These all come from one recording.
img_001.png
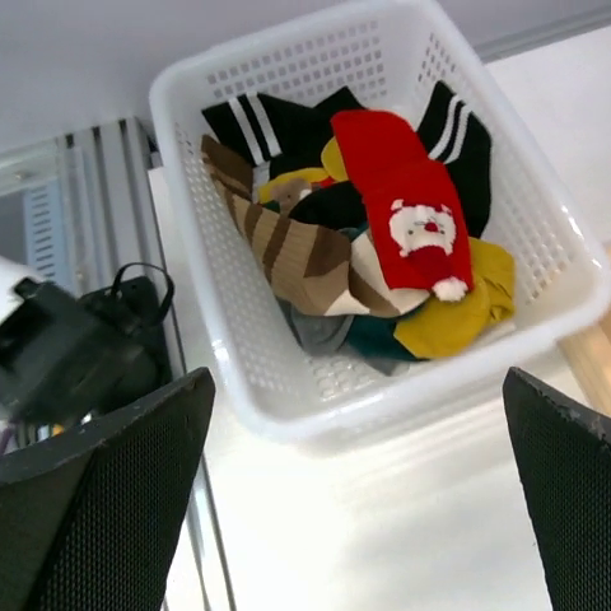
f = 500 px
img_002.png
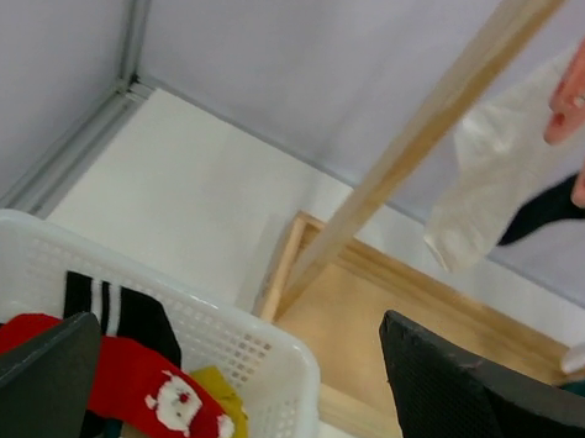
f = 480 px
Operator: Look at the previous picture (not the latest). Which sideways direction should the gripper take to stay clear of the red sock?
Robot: Left.
